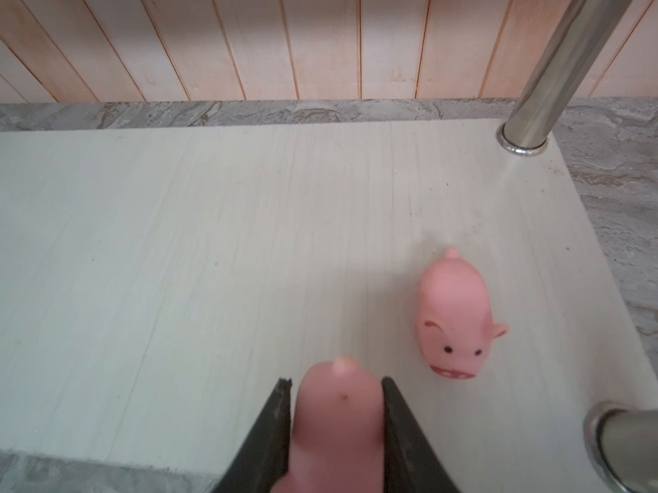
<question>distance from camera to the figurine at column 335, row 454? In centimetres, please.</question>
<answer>7.3 centimetres, roughly.</answer>
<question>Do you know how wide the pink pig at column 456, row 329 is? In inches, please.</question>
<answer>The pink pig at column 456, row 329: about 1.3 inches.</answer>
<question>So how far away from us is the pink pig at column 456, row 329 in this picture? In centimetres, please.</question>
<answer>11.8 centimetres or so.</answer>
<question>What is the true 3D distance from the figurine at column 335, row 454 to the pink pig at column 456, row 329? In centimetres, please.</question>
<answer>About 6.8 centimetres, straight-line.</answer>
